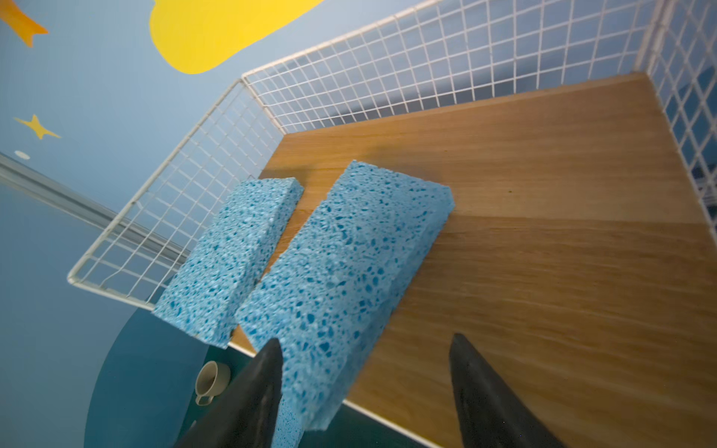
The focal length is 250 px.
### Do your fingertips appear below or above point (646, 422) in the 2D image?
above

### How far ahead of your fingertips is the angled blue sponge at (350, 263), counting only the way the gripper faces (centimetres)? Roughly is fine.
5

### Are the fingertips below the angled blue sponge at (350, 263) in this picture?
yes

